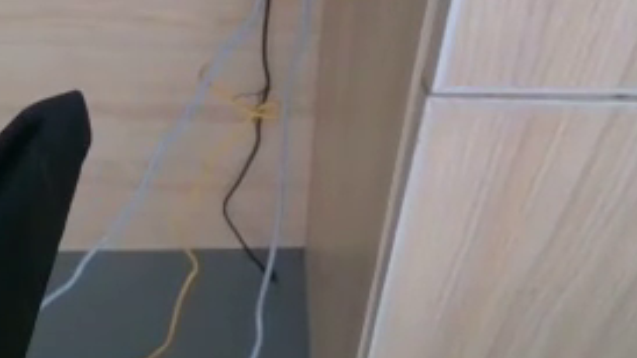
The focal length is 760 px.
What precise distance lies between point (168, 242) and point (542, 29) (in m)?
0.921

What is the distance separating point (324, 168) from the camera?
843 millimetres

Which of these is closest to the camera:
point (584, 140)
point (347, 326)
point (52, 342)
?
point (584, 140)

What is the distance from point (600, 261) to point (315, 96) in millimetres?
534

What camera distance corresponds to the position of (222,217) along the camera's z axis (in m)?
1.156

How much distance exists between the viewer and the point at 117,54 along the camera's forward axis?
914 mm

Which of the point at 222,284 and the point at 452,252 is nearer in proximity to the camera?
the point at 452,252

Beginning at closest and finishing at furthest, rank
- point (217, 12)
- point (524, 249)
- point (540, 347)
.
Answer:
point (524, 249), point (540, 347), point (217, 12)

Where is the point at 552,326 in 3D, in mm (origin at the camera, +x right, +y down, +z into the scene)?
(163, 106, 545)

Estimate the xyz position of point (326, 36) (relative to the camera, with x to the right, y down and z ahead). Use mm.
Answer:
(5, -145, 790)

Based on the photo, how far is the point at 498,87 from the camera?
394mm

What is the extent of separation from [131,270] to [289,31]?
0.496 metres

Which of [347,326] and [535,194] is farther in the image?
[347,326]

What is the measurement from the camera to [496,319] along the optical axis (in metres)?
0.533

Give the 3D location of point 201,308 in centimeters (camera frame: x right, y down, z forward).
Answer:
(-17.9, 19.5, 115.4)

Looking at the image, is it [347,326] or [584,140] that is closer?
[584,140]

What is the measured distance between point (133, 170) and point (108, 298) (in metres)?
0.214

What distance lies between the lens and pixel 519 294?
1.686 ft

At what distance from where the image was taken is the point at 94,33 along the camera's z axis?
889mm

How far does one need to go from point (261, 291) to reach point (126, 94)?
37.9cm

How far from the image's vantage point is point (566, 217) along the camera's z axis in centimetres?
46.5

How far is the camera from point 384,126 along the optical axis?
473 millimetres

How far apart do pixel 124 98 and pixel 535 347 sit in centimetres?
61.7
